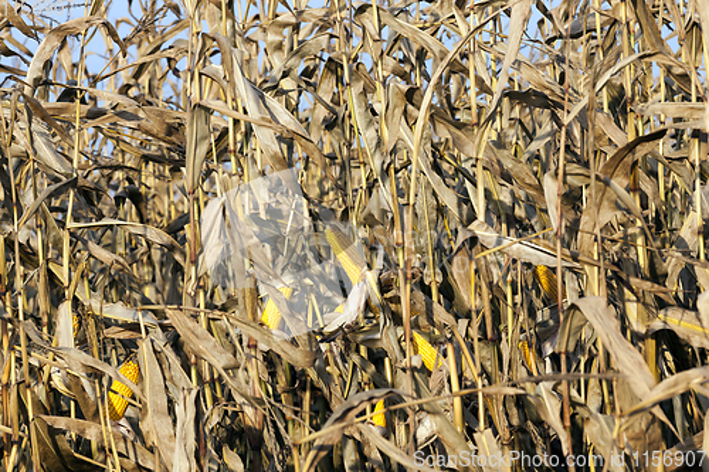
Q: What's the depth to the yellow corn cob near <122, 390>, in m? Tell me briefly.
A: Somewhere near 1.7m.
Q: What's the depth to the spot at <220, 206>, in m? Tell me briefly.
A: Somewhere near 1.5m.
Q: What's the depth to the spot at <318, 271>, in m? Tell me briefly.
A: Somewhere near 1.8m.
